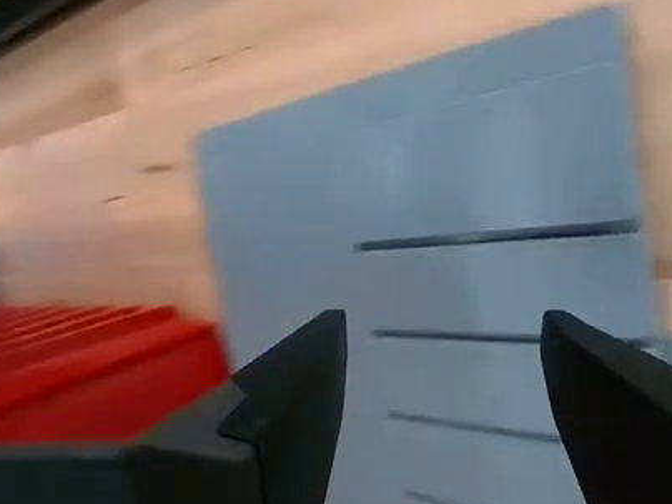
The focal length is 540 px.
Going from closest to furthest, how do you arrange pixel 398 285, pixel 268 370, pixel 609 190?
1. pixel 268 370
2. pixel 609 190
3. pixel 398 285

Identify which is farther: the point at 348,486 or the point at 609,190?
the point at 348,486

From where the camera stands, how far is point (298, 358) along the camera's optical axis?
0.082 meters

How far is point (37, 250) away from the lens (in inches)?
15.05

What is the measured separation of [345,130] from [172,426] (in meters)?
0.150

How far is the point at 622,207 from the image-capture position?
14.1cm

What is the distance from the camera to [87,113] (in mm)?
310

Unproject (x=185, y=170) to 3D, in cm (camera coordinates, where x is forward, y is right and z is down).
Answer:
(26.4, -7.1, -3.9)

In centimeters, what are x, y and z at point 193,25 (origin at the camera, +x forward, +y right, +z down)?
(24.0, -6.2, -9.9)

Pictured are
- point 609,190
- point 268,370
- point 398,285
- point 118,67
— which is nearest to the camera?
point 268,370

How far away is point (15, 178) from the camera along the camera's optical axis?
38.2 cm

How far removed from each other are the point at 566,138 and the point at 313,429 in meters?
0.113

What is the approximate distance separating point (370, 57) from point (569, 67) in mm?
70

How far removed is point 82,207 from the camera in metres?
0.332

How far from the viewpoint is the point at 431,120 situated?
17.5cm

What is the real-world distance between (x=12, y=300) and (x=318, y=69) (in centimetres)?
34.1

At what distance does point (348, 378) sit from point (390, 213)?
0.073m

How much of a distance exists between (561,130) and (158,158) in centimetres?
19.8

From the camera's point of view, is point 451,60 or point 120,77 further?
point 120,77

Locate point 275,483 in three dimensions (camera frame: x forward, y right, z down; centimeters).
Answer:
(6.5, -0.7, 2.7)

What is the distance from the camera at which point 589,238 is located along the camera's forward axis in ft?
0.488

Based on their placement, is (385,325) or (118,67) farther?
(118,67)

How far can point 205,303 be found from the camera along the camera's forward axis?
273mm
